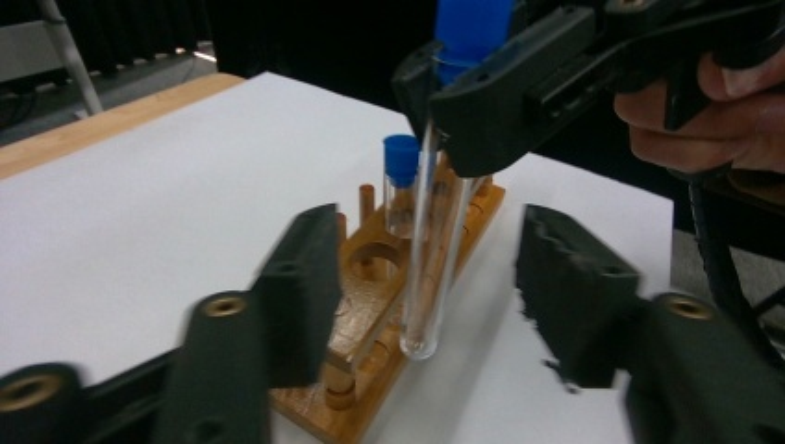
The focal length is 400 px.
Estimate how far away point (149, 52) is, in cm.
204.6
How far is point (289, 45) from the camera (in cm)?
124.1
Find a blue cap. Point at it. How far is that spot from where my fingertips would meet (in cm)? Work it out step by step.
Where the fingertips would meet: pixel (427, 249), depth ≈ 11.4 cm
Blue cap: pixel (402, 145), depth ≈ 17.2 cm
Ahead = object depth − fingertip depth = 17.2 − 11.4 = 5.8 cm
Right of the fingertips ≈ -0.5 cm
Down from the fingertips ≈ -4.1 cm
Total distance = √(ahead² + right² + down²) = √(5.8² + (-0.5)² + (-4.1)²) = 7.1 cm
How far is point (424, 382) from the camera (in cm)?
22.2
